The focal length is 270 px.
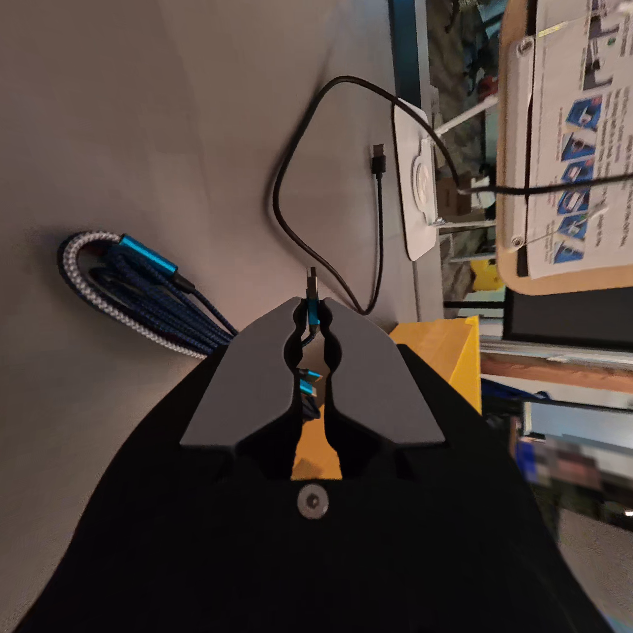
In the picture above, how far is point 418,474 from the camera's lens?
0.058 metres

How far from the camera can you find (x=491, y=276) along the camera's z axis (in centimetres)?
493.1

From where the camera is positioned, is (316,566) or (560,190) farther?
(560,190)

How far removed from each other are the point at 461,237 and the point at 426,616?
4.946m

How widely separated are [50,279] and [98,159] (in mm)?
58

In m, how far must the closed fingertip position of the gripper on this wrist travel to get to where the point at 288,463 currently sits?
0.120

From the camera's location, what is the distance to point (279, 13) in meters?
0.198

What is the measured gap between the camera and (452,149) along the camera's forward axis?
3661 millimetres

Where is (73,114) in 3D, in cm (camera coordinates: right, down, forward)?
(-10.3, -8.6, 11.2)

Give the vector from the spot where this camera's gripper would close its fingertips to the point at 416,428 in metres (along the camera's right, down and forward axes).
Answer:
(0.027, 0.035, -0.077)

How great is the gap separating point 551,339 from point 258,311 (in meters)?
0.940

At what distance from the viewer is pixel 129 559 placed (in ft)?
0.141

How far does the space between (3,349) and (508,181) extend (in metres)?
0.429

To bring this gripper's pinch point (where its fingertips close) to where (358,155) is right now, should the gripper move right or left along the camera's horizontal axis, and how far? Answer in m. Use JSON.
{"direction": "right", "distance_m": 0.048}

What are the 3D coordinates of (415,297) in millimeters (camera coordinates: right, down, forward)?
(173, -33, 461)

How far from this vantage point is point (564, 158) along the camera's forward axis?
0.292 metres

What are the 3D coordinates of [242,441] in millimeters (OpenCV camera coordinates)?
(-18, 30, 64)

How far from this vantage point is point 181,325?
0.130 m

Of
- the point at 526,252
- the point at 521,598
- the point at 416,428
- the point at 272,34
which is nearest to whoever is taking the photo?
the point at 521,598

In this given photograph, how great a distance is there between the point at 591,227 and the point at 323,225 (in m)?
0.321

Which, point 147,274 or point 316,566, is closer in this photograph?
point 316,566

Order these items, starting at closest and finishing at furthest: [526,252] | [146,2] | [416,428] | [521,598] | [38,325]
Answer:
[521,598] → [416,428] → [38,325] → [146,2] → [526,252]

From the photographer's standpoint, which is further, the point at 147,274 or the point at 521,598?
the point at 147,274

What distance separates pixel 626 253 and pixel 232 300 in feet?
1.452

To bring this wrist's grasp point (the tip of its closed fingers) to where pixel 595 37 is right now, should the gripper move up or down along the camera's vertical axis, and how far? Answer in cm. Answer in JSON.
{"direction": "up", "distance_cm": 26.3}

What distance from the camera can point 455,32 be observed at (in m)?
3.567

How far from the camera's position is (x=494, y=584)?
4.1cm
